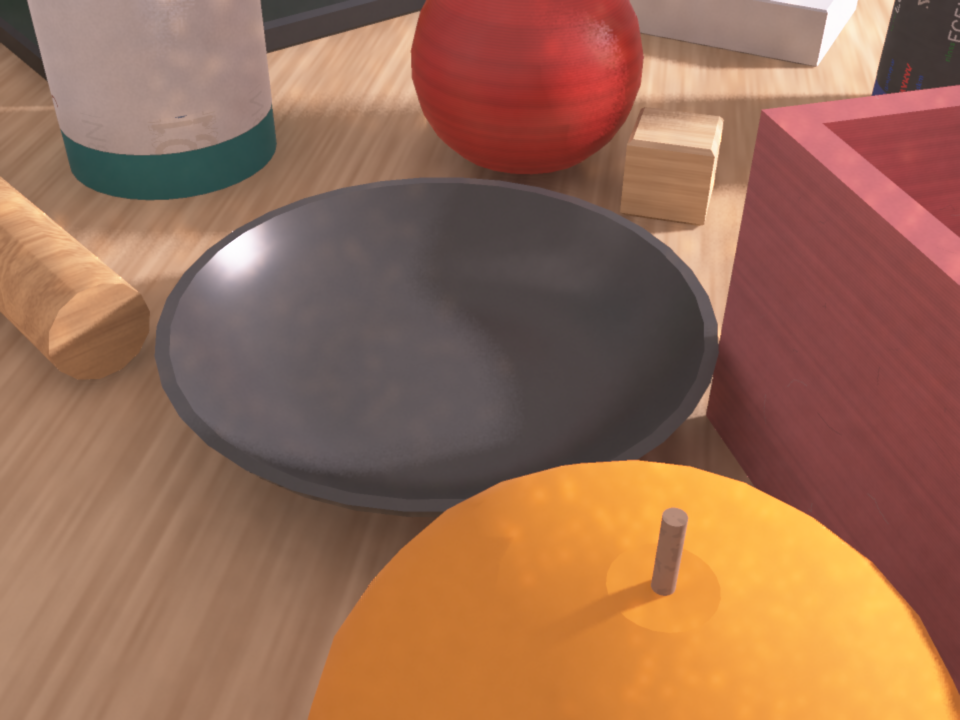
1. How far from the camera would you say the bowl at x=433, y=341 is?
26.0 centimeters
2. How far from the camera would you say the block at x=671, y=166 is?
30.1 centimeters
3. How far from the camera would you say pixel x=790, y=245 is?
19.7 centimeters
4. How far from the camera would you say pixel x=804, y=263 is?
19.4 centimeters
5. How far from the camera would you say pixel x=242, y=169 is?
32.8 centimeters
